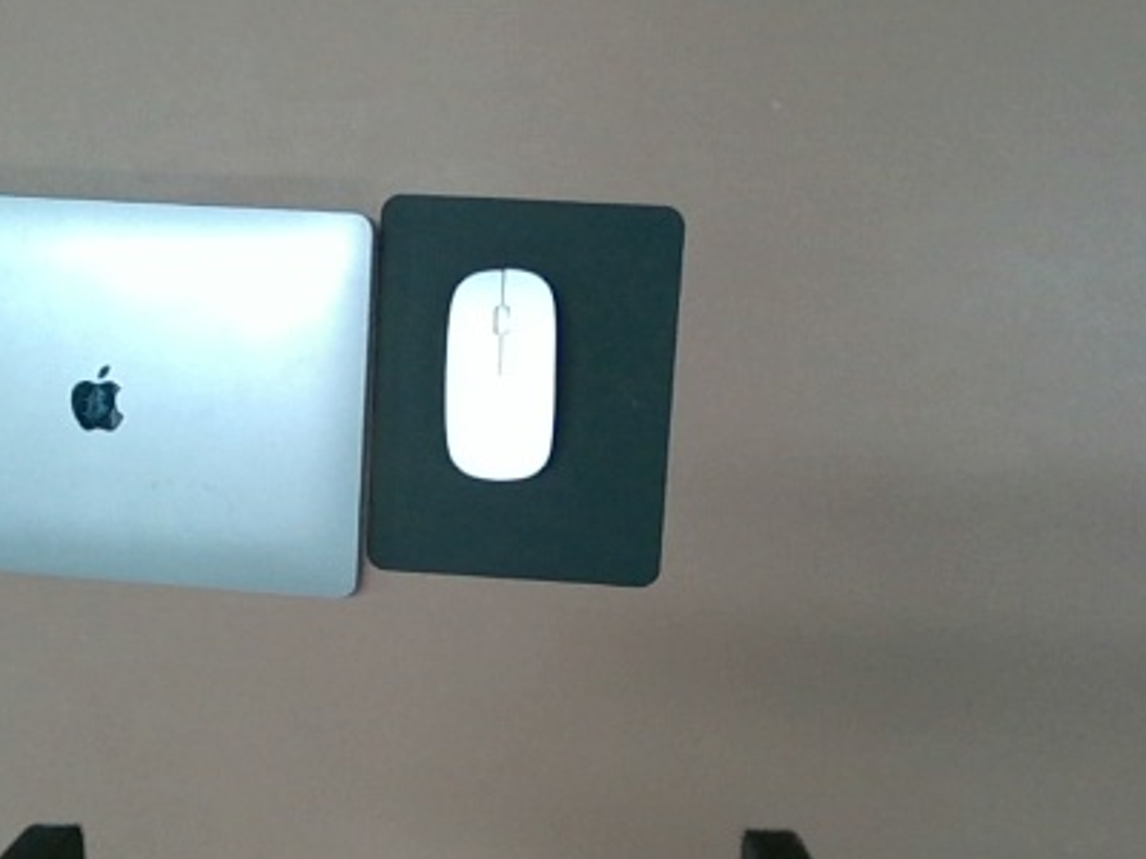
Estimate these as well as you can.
Choose which is longer in real life, the silver laptop or the white mouse.
the silver laptop

For a robot that picked up the silver laptop, which way would it carry it to reach the white mouse, left or right in the frame?
right

